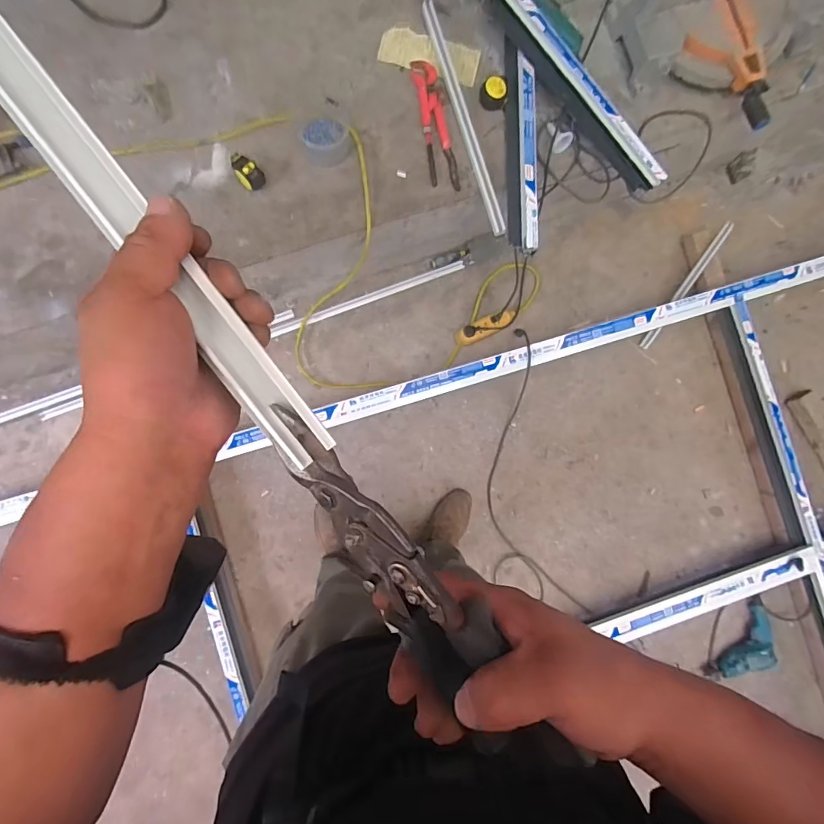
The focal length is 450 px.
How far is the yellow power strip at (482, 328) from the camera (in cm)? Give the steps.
Endpoints: (456, 340), (516, 313)
Real size ≈ 17.5 cm
Size in pixels = √((516 - 456)² + (340 - 313)²) = 66 px
Depth = focal length · real size / size in pixels = 450 · 17.5 / 66 = 119.3 cm
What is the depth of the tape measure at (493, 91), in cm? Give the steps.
Endpoints: (493, 74), (493, 111)
Real size ≈ 7.6 cm
Size in pixels = 111 - 74 = 37 px
Depth = focal length · real size / size in pixels = 450 · 7.6 / 37 = 92.4 cm
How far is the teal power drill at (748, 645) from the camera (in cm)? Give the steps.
Endpoints: (761, 599), (706, 676)
Real size ≈ 24.9 cm
Size in pixels = √((761 - 706)² + (676 - 599)²) = 95 px
Depth = focal length · real size / size in pixels = 450 · 24.9 / 95 = 117.9 cm
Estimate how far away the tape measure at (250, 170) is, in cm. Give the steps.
Endpoints: (233, 155), (262, 189)
Real size ≈ 8.7 cm
Size in pixels = √((262 - 233)² + (189 - 155)²) = 45 px
Depth = focal length · real size / size in pixels = 450 · 8.7 / 45 = 87.0 cm
